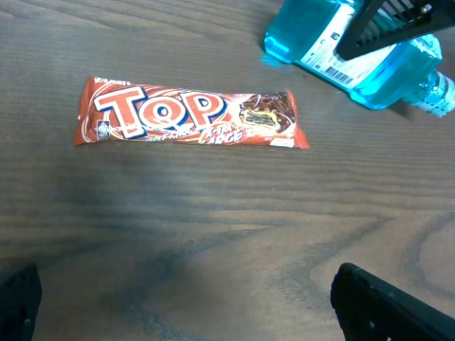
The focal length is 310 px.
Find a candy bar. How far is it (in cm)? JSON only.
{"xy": [128, 112], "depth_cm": 20.7}
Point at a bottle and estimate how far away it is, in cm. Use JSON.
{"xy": [391, 75], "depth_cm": 27.2}
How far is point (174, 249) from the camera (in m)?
0.19
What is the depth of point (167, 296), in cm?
17.7
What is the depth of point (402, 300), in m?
0.07
